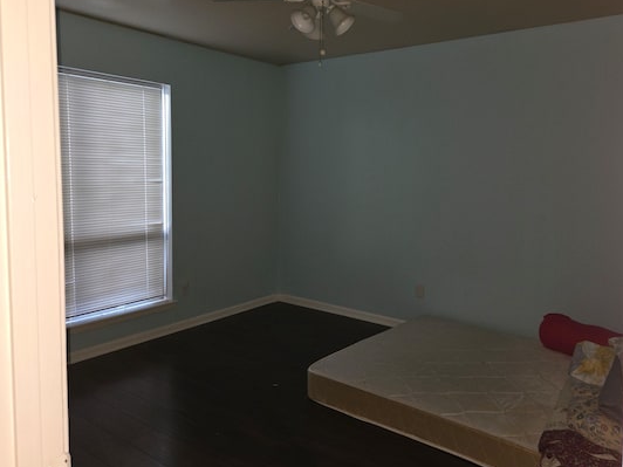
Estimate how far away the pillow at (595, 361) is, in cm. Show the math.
Edges: (597, 344), (584, 383)
True size ~ 23.7 cm
Size in the image = sqrt((597 - 584)**2 + (383 - 344)**2) = 41 px
Focal length ~ 500 px
Distance = focal length * true size / size in the image = 500 * 23.7 / 41 = 289.0 cm
